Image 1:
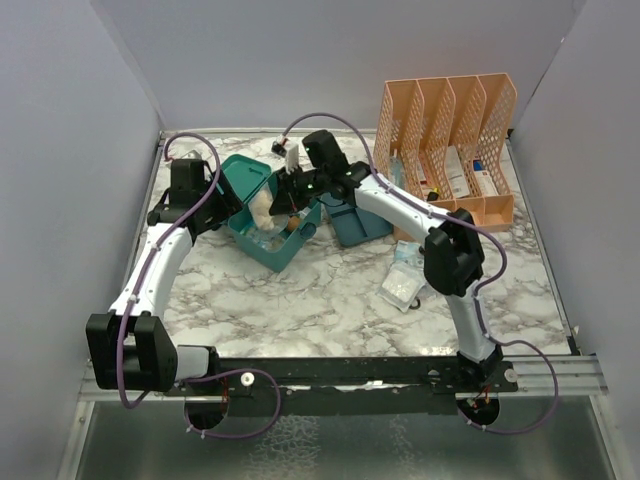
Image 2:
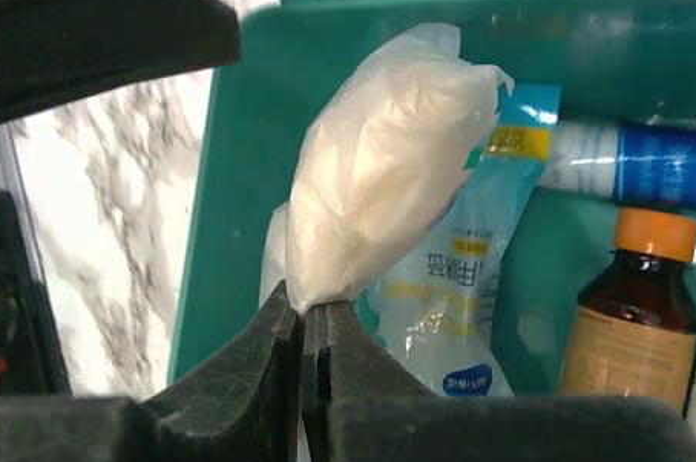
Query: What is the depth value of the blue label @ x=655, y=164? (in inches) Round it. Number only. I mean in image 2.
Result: 9
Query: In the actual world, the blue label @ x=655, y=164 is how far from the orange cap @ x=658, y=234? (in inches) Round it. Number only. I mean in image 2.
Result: 1
